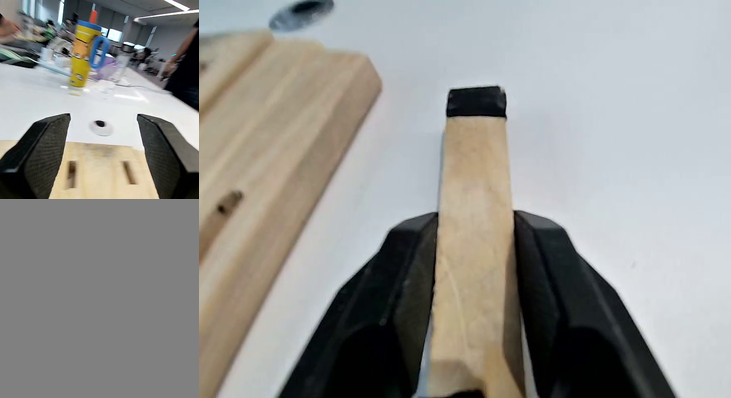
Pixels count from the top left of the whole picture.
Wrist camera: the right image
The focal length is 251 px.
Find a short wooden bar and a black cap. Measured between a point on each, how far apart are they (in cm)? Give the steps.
Short wooden bar: at (473, 167), depth ≈ 10.3 cm
Black cap: at (477, 103), depth ≈ 11.7 cm
Gap in the image plane ≈ 3.2 cm
Depth gap = 11.7 - 10.3 = 1.4 cm
Straight-line distance = √(gap in the image plane² + depth gap²) = √(3.2² + 1.4²) = 3.5 cm
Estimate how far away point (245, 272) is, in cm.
9.0
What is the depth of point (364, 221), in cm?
11.3
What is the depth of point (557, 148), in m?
0.119
